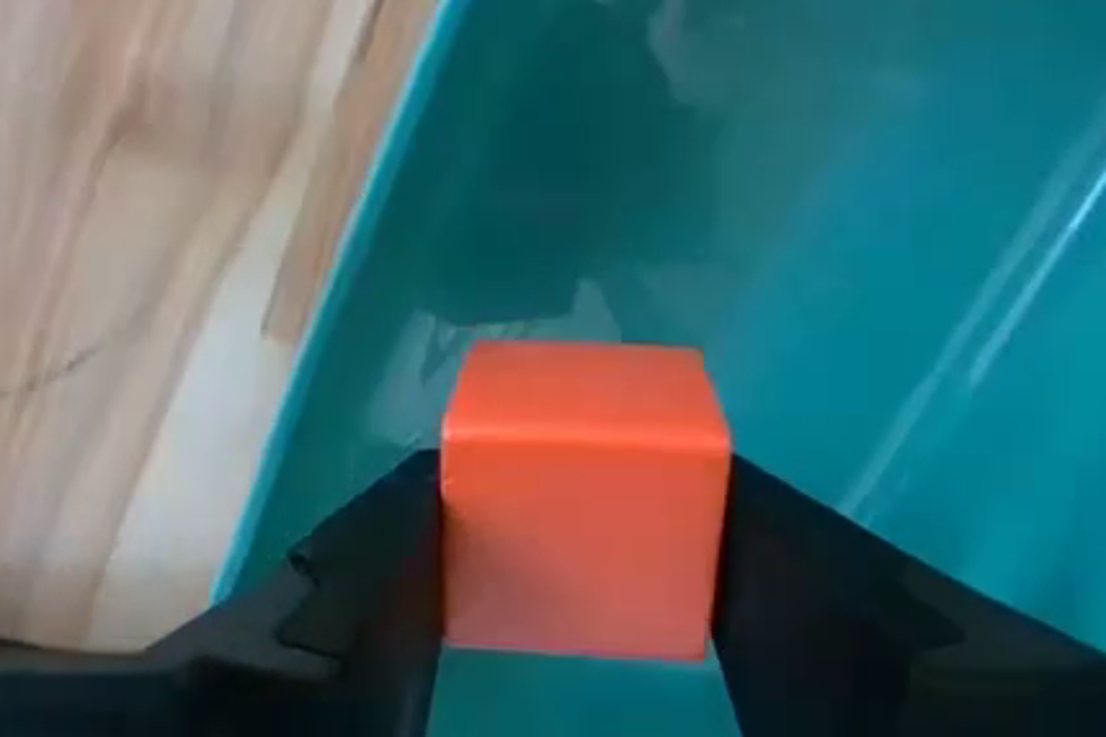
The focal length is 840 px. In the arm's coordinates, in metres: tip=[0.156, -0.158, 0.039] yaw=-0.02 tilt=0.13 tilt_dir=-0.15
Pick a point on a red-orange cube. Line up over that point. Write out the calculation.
Red-orange cube: pixel (581, 496)
Where the gripper would land: (580, 493)
Gap right in the image ≈ -0.004 m
Gap up in the image ≈ 0.010 m
Image right, in the arm's axes = (cos(yaw), sin(yaw)) = (cos(-0.02), sin(-0.02)) = (1.000, -0.020)
Image up, in the arm's axes = (-sin(yaw), cos(yaw)) = (0.020, 1.000)
Move = gap right * image right + gap up * image up = -0.004 * (1.000, -0.020) + 0.010 * (0.020, 1.000) = (-0.004, 0.010) m
Target = tip + move = (0.156, -0.158) + (-0.004, 0.010) = (0.152, -0.148) m
Distance to move = sqrt((-0.004)^2 + 0.010^2) = 0.011 m
Lined up before the move (within 0.02 m)? 0.011 < 0.02, so yes
